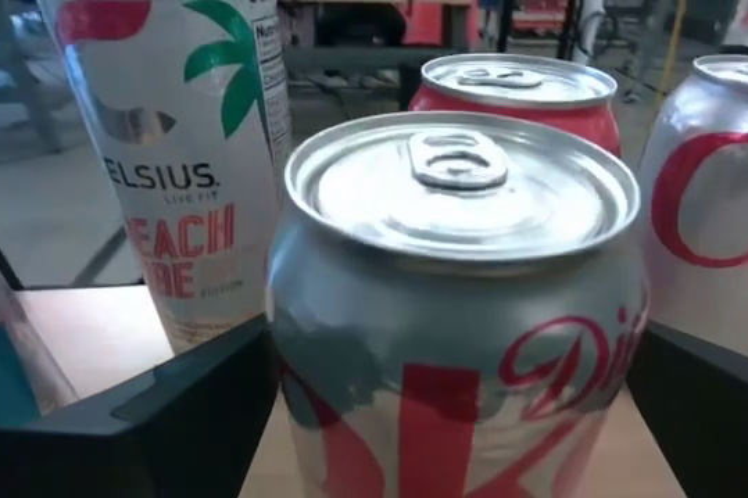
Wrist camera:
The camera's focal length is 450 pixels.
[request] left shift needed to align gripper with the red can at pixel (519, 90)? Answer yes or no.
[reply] no
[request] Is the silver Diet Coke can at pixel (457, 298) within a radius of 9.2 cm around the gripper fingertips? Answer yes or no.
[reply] yes
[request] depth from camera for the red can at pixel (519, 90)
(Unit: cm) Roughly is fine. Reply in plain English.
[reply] The camera is 11 cm from the red can at pixel (519, 90).
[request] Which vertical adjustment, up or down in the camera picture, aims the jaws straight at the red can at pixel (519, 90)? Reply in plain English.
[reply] Looks like up.
